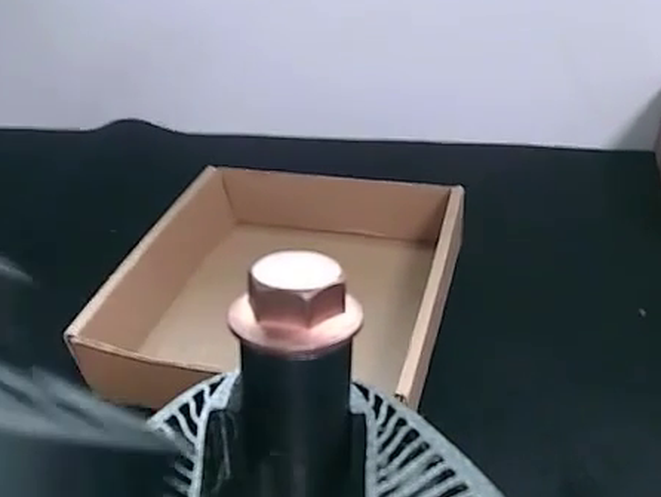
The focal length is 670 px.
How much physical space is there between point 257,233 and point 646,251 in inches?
8.80

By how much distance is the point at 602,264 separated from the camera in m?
0.376

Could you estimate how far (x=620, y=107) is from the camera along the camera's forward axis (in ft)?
1.454

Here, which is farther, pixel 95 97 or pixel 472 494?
pixel 95 97

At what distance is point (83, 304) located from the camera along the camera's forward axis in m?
0.380

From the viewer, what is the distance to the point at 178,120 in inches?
20.83

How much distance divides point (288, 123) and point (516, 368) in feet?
0.877

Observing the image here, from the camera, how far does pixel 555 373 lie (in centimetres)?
31.7

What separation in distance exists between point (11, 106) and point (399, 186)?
0.367 m

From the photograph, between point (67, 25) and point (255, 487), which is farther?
point (67, 25)

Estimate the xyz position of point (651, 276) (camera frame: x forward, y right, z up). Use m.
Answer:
(0.364, 0.170, -0.015)

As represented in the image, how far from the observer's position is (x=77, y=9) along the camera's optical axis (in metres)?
0.497

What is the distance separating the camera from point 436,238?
14.92 inches

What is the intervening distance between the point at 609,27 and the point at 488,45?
0.233 ft

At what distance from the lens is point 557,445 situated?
0.285 meters

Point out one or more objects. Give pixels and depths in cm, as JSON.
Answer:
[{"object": "copper bolt", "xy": [294, 295], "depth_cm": 10.4}, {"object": "black sleeve", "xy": [291, 430], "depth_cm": 11.3}]

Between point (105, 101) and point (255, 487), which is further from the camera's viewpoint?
point (105, 101)

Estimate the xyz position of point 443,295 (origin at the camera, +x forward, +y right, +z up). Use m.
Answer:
(0.343, 0.058, -0.024)
